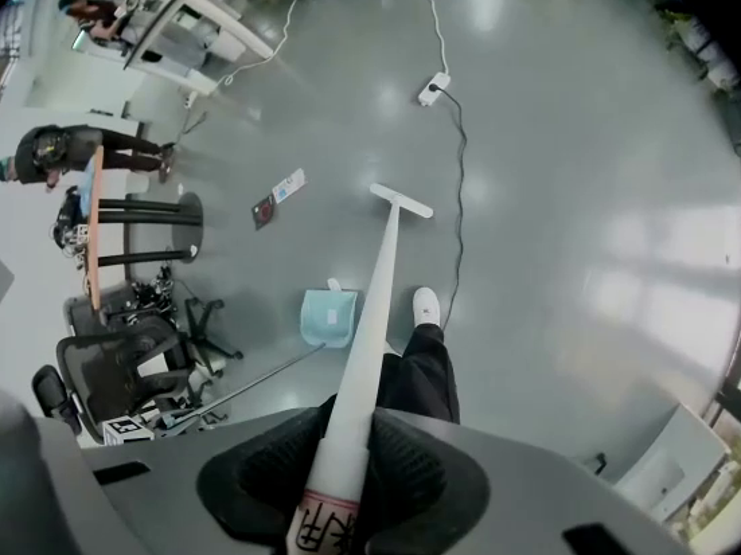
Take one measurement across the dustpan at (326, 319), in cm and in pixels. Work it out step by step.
True size ≈ 32.7 cm
Edge pixels: (324, 345), (331, 278)
Apparent size = √((331 - 324)² + (345 - 278)²) = 67 px
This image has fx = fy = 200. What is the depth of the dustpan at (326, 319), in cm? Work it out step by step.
Distance from the camera = focal length · true size / apparent size = 200 · 32.7 / 67 = 97.6 cm
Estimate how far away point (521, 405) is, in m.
0.705
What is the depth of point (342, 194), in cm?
85.6
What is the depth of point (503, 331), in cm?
70.2
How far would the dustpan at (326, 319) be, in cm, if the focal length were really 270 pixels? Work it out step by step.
Distance from the camera = focal length · true size / apparent size = 270 · 32.7 / 67 = 131.8 cm
